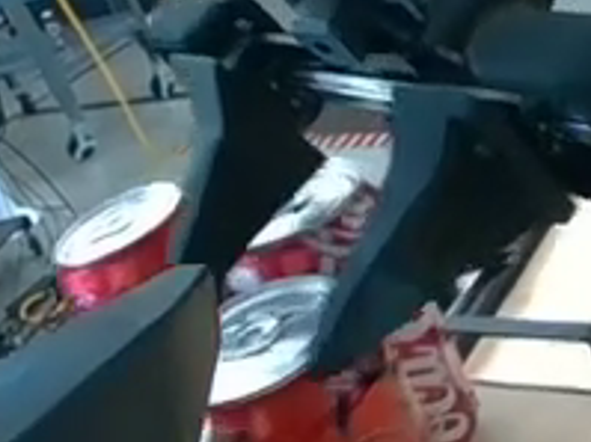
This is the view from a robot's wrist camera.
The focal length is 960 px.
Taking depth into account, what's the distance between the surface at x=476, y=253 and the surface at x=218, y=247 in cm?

8.8

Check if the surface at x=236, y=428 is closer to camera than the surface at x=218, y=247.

yes

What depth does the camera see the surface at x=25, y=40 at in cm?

466.8

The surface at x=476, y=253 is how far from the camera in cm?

26.2

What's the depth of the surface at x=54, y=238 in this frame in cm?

366.2

